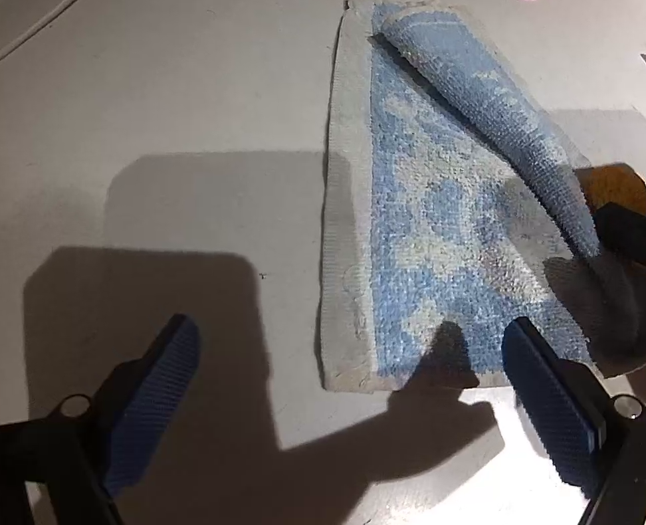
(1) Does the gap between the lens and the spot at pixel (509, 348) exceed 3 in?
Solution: Yes
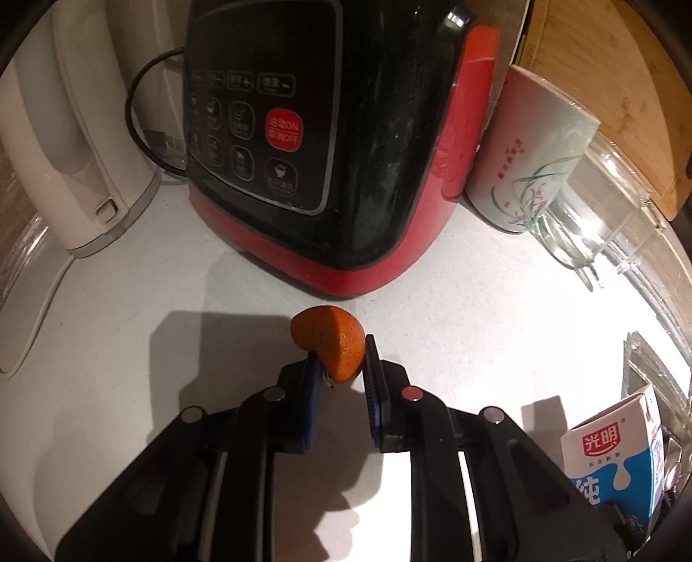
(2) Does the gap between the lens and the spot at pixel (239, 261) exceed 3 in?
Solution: Yes
